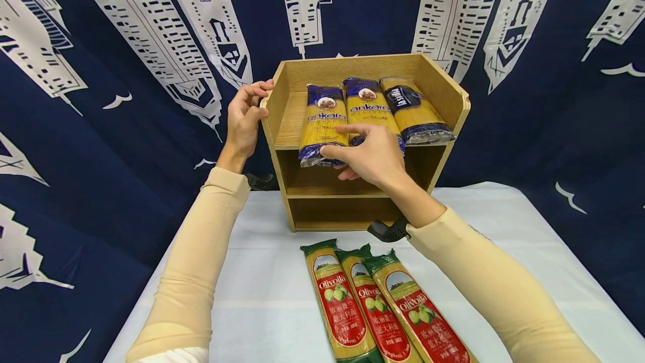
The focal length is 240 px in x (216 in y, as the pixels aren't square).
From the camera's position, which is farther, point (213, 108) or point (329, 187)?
point (213, 108)

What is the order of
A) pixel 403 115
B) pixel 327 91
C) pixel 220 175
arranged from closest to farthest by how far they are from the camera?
1. pixel 220 175
2. pixel 403 115
3. pixel 327 91

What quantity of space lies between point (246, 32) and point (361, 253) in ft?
1.911

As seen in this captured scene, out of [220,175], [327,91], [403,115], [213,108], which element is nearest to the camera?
[220,175]

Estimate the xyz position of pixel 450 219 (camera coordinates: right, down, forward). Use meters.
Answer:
(0.161, 0.050, 0.287)

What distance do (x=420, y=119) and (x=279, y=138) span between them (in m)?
0.248

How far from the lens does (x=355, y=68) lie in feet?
1.809

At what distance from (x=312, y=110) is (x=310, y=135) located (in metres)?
0.103

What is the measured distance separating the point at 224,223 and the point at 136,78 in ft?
1.507

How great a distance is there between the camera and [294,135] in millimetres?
449

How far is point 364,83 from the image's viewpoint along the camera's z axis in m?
0.540

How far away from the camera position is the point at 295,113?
514mm

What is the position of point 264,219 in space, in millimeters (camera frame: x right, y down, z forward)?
(-149, 121, 689)

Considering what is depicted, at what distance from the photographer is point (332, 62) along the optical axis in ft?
1.802

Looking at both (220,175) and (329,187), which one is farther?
(329,187)

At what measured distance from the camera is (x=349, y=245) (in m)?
0.605

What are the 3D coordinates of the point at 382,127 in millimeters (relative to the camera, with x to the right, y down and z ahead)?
(92, -83, 332)

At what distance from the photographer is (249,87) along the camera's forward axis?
40.3cm

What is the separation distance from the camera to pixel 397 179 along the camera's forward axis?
0.301 metres

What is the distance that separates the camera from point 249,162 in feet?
3.017

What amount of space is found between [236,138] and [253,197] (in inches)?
15.64

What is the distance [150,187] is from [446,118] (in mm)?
690

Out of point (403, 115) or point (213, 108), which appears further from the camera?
point (213, 108)
